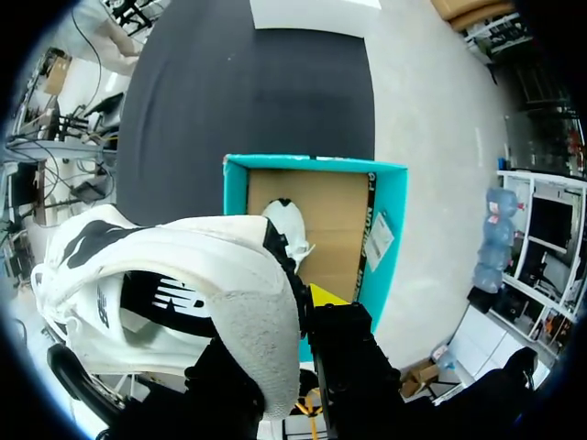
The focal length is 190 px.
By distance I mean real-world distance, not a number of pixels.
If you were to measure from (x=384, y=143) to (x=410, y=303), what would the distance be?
1412 mm

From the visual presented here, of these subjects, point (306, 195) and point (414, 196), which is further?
point (414, 196)

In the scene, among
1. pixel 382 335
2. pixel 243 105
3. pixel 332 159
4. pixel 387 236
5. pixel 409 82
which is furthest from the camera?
pixel 382 335

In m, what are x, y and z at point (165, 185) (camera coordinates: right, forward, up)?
(-0.313, 0.396, 0.073)

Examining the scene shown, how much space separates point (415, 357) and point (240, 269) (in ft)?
9.372

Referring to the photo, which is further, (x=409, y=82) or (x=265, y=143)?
(x=409, y=82)

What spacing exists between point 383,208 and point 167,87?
0.603m

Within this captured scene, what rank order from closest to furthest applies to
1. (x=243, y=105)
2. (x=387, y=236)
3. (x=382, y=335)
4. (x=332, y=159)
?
1. (x=332, y=159)
2. (x=387, y=236)
3. (x=243, y=105)
4. (x=382, y=335)

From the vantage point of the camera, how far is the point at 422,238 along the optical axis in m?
1.317

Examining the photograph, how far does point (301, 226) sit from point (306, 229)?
52 mm

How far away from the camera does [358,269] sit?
45.7 cm

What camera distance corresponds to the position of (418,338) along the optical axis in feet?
5.075

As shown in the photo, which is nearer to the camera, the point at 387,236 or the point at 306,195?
the point at 387,236

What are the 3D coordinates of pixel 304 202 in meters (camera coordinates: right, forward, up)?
(0.022, 0.421, 0.029)

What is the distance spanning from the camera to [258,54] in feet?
1.161

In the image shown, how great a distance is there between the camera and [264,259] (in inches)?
3.37

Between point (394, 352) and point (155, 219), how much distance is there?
7.892ft

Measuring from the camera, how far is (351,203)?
428 mm

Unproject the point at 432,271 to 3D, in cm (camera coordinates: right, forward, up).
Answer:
(126.0, 138.6, -51.1)

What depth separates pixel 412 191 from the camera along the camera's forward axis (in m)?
1.242

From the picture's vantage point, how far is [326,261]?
17.75 inches

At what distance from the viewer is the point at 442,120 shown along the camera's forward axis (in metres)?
1.153

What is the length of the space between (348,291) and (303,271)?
0.459ft
